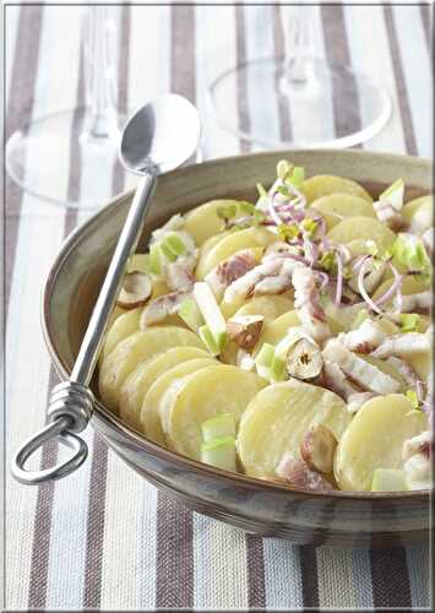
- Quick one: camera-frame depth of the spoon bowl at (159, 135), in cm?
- It's about 70.2 centimetres away.
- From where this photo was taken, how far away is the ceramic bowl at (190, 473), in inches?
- Depth: 21.4 inches.
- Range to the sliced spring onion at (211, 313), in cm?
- 62.5 centimetres, roughly.
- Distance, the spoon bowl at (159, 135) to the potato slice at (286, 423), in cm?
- That's roughly 17.9 centimetres.
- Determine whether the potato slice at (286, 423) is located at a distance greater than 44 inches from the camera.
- no
